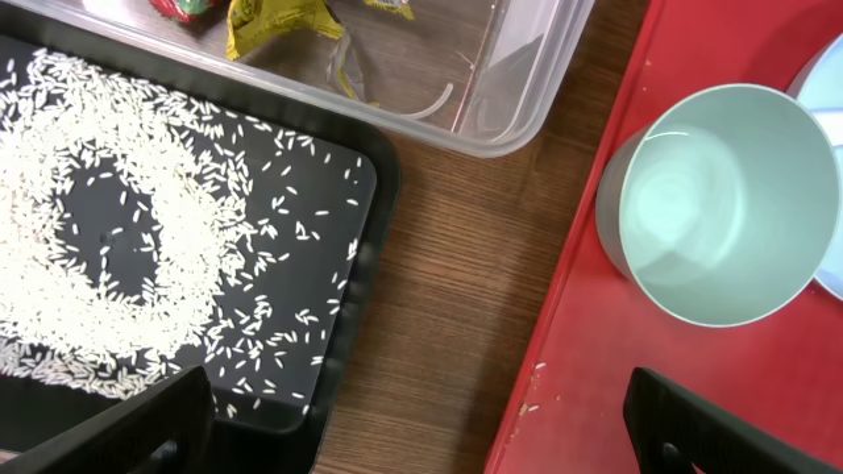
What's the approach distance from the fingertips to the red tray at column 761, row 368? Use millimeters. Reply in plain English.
The axial distance from the jaws to the red tray at column 761, row 368 is 139 mm.
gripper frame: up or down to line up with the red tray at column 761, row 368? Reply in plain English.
In the gripper's frame, pointing straight at the red tray at column 761, row 368 requires the gripper to move down.
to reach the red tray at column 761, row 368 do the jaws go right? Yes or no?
yes
